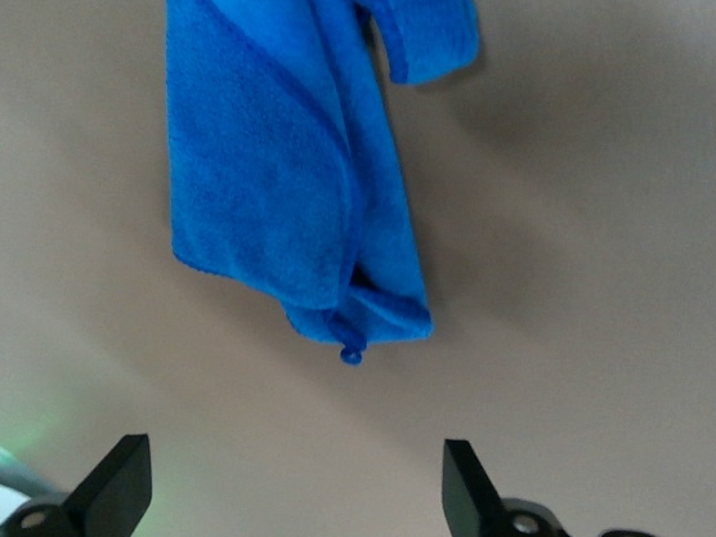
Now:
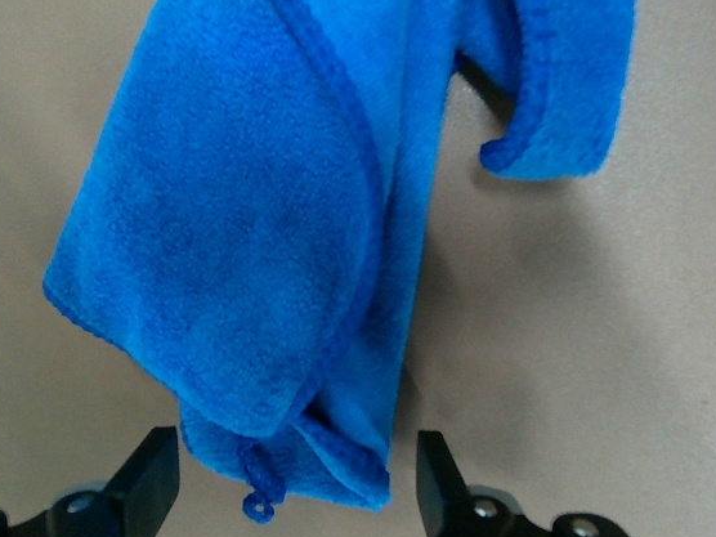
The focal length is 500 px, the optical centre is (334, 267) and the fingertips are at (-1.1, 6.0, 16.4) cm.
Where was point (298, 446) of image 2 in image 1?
[364, 309]
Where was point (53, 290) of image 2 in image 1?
[180, 254]
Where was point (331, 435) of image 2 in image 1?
[376, 294]
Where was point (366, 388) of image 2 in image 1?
[389, 255]
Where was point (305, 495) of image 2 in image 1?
[380, 340]
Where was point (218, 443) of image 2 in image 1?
[312, 321]
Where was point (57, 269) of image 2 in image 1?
[177, 240]
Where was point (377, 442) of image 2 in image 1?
[412, 290]
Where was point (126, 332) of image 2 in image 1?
[228, 265]
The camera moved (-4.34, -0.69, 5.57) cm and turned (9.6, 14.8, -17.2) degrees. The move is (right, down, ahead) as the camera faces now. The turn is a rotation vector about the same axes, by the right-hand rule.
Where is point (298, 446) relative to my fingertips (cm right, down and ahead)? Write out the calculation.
Same point in image 1: (364, 309)
Lens distortion: small
With the camera's turn undone = (364, 309) rotated by (-9.6, -14.8, 17.2) degrees = (206, 384)
Disparity in x = 206 - 298 = -92 px
Pixels from centre = 206 - 334 = -128 px
Depth = (focal length · move right - pixels from centre · move ahead) / disparity = (500 · (-4.34) - (-128) · 5.57) / (-92) = (-2170 - (-712.96)) / (-92) = -1457.04 / (-92) = 15.8 cm
Right of the camera = (x - centre x) · depth / focal length = (298 - 334) · 15.8 / 500 = -1.1 cm
Down from the camera = (y - centre y) · depth / focal length = (446 - 267) · 15.8 / 500 = 5.7 cm
From the fingertips = (right, down, depth) - fingertips = (-1.1, 5.7, 15.8) - (-1.1, 6.0, 16.4) = (0.0, -0.3, -0.6) cm
Would closing now pinch that exact spot? yes
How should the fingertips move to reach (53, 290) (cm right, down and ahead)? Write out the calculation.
Same point in image 1: (180, 254)
Lens distortion: small
With the camera's turn undone = (180, 254) rotated by (-9.6, -14.8, 17.2) degrees = (23, 269)
Disparity in x = 23 - 53 = -30 px
Pixels from centre = 23 - 334 = -311 px
Depth = (focal length · move right - pixels from centre · move ahead) / disparity = (500 · (-4.34) - (-311) · 5.57) / (-30) = (-2170 - (-1732.27)) / (-30) = -437.73 / (-30) = 14.6 cm
Right of the camera = (x - centre x) · depth / focal length = (53 - 334) · 14.6 / 500 = -8.2 cm
Down from the camera = (y - centre y) · depth / focal length = (290 - 267) · 14.6 / 500 = 0.7 cm
From the fingertips = (right, down, depth) - fingertips = (-8.2, 0.7, 14.6) - (-1.1, 6.0, 16.4) = (-7.1, -5.3, -1.8) cm
Would closing now pinch that exact spot? no
